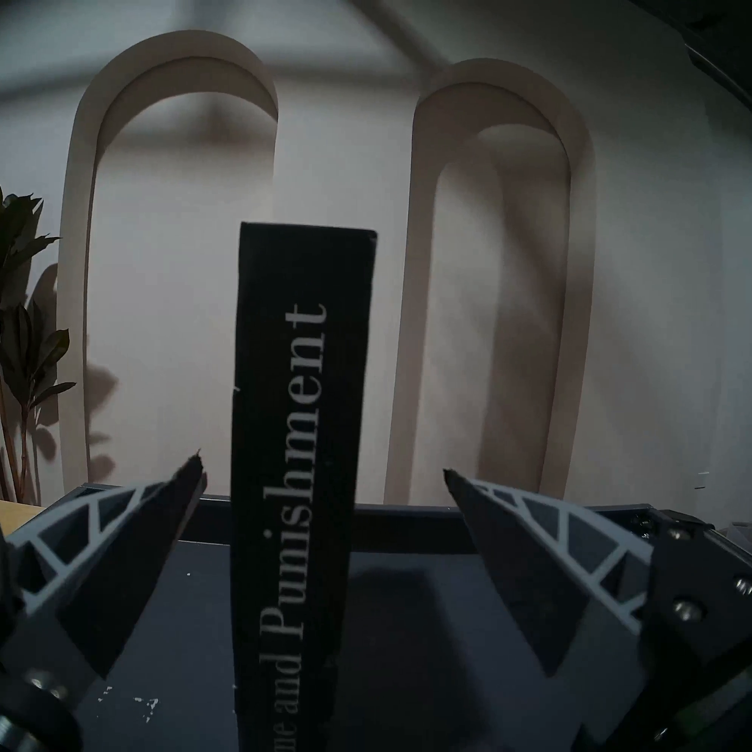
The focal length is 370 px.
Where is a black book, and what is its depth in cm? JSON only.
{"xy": [304, 278], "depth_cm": 10.5}
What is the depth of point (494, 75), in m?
1.336
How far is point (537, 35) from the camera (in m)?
1.233
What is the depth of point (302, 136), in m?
1.253
